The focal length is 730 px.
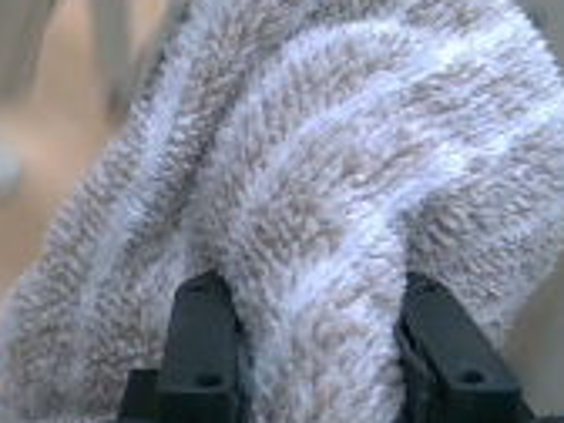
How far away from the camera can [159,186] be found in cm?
9.7

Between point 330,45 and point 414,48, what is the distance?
0.01 m

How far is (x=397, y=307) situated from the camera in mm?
87

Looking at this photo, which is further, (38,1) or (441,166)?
(38,1)

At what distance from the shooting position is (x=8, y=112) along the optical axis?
27.0cm

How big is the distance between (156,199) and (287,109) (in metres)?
0.02

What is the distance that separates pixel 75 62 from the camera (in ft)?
1.01

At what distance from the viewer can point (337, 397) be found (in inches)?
3.09

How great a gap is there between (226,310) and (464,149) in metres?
0.04

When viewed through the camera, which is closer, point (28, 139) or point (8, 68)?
point (8, 68)

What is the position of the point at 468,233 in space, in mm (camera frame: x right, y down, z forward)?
(25, 3, 98)

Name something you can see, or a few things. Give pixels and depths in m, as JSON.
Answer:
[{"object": "towel", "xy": [327, 159], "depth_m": 0.091}]

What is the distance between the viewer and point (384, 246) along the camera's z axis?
0.288 feet

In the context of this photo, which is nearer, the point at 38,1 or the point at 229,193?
the point at 229,193

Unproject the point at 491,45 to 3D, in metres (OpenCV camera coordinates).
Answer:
(0.028, -0.022, 0.100)

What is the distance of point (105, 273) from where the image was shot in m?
0.10

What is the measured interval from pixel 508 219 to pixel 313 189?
1.14 inches

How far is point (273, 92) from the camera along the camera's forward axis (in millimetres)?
96
